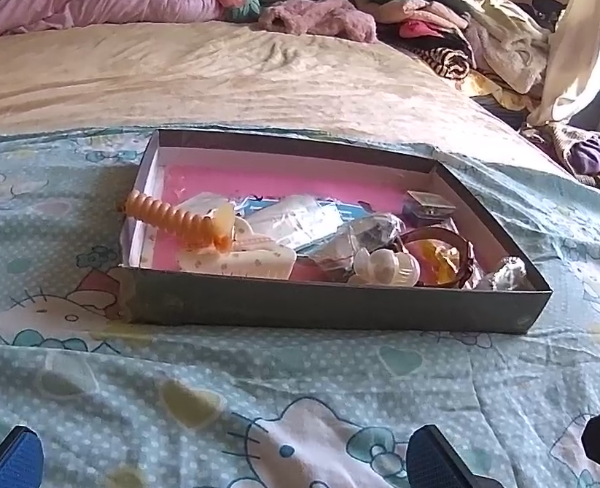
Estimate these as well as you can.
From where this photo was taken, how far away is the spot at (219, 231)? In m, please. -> Depth: 0.264 metres.
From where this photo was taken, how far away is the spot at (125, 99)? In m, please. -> Depth: 0.584 metres.
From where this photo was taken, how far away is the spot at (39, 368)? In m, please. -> Depth: 0.191 metres.
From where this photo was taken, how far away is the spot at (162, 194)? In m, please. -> Depth: 0.376 metres.
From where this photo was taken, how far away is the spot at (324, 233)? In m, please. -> Depth: 0.356 metres.
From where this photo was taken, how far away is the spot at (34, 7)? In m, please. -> Depth: 1.118 metres.
